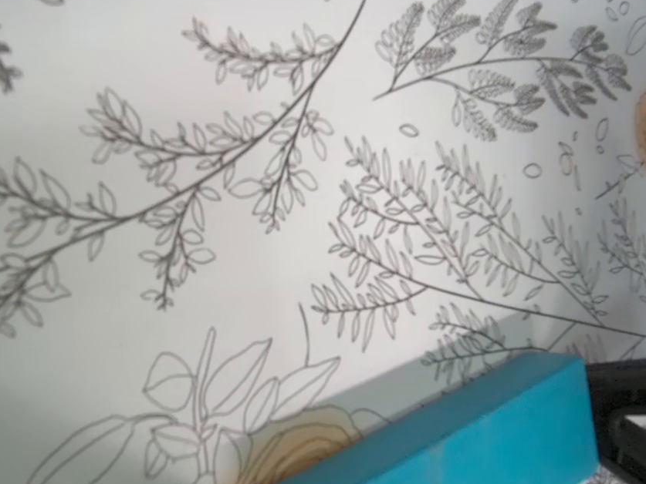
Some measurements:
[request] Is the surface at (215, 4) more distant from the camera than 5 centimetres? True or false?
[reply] true
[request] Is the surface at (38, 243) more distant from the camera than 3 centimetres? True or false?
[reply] true
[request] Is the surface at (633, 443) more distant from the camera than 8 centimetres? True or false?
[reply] true
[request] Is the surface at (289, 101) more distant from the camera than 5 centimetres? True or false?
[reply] true
